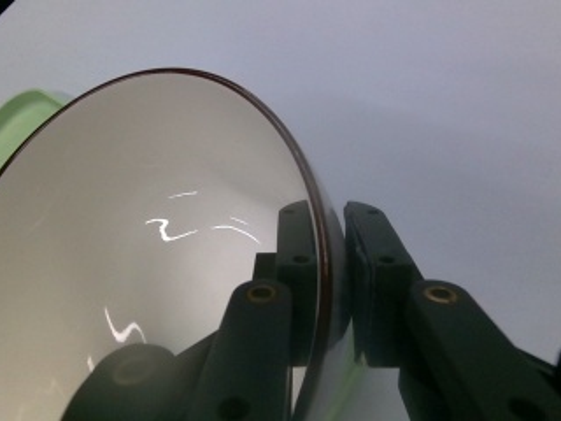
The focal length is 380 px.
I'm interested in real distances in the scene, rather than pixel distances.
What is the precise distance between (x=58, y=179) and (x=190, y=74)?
0.07 meters

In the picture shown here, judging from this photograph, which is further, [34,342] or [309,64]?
[309,64]

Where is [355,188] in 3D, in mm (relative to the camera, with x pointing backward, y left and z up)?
(-210, -41, 12)

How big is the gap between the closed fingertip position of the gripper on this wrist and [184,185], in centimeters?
5.1

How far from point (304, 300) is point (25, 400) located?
108 mm

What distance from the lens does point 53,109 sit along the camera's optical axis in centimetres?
33.5

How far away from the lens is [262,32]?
29.2 cm

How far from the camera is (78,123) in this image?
127 millimetres

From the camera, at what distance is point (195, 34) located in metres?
0.32

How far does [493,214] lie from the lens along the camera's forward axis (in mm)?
179

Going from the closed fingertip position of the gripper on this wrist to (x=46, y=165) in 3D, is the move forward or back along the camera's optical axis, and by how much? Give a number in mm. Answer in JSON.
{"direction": "forward", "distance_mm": 24}

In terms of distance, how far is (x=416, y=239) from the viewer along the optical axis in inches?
7.33

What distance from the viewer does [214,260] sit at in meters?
0.14

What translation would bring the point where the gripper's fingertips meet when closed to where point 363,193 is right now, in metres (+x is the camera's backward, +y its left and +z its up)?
(-0.094, -0.033, 0.015)

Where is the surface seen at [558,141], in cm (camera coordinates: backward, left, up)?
(-18.3, -13.8, 3.4)

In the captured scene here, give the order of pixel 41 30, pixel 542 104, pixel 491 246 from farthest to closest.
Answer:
1. pixel 41 30
2. pixel 542 104
3. pixel 491 246

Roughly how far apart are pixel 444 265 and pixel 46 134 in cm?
17.0

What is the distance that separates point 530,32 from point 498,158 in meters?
0.09

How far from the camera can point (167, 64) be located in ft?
1.03

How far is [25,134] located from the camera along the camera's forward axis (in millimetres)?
336

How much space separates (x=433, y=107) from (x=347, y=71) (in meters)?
0.06

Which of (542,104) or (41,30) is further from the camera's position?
(41,30)

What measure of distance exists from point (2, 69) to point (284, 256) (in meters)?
0.47

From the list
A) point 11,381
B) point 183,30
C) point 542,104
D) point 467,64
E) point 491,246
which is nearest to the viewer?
point 11,381

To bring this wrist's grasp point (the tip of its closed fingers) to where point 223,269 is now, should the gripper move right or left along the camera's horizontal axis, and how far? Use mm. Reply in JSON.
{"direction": "left", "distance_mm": 33}

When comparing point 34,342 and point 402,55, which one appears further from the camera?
point 402,55

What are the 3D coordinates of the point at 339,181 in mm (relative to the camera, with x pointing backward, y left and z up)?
(-215, -33, 16)
